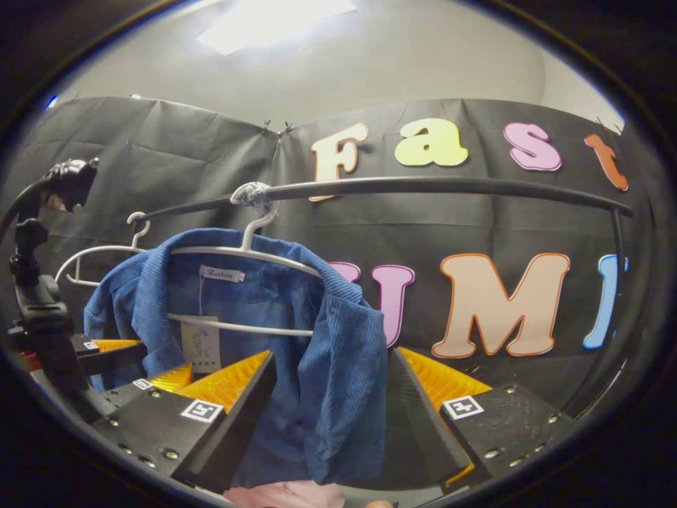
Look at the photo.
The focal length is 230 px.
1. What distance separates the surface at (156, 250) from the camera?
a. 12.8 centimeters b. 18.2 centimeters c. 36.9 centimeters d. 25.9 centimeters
b. 18.2 centimeters
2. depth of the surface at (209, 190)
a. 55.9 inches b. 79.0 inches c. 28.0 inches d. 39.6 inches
c. 28.0 inches
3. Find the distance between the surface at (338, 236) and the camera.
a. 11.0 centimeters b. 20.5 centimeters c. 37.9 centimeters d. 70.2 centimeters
d. 70.2 centimeters
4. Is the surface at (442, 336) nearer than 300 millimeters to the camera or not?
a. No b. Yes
a. No
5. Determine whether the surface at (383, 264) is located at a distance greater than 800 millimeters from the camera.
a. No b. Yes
a. No
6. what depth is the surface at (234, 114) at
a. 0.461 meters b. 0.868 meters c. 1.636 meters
b. 0.868 meters
